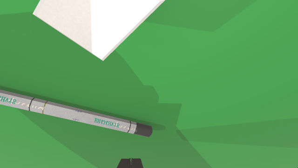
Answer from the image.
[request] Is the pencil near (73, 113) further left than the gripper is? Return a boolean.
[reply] True
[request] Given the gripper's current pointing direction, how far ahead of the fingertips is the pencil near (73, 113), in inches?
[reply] Around 0.4 in
